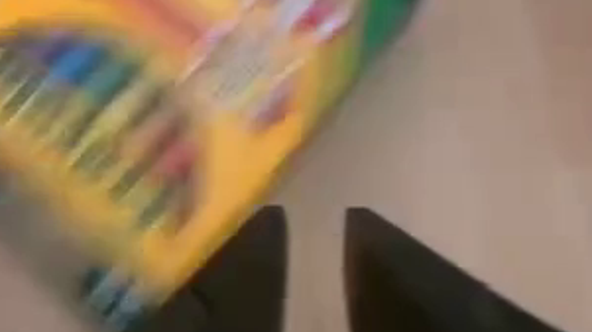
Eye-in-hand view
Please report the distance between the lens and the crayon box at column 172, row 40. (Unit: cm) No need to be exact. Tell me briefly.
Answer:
That's 13 cm.
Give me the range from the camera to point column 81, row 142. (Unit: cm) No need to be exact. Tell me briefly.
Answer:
The camera is 13 cm from point column 81, row 142.
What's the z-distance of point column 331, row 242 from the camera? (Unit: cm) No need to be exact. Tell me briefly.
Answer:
It's about 15 cm away.
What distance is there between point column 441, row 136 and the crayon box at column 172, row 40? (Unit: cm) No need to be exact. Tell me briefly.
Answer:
Around 7 cm.
